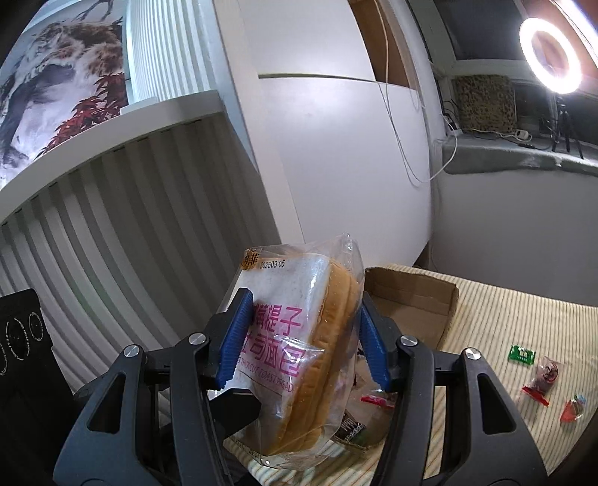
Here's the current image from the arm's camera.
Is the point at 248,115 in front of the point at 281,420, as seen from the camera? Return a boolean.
False
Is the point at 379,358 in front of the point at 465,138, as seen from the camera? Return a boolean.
True
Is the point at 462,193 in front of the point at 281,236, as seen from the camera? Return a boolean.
False
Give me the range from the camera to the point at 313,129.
296 mm.
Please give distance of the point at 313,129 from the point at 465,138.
761 mm.
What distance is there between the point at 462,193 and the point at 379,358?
776 mm.
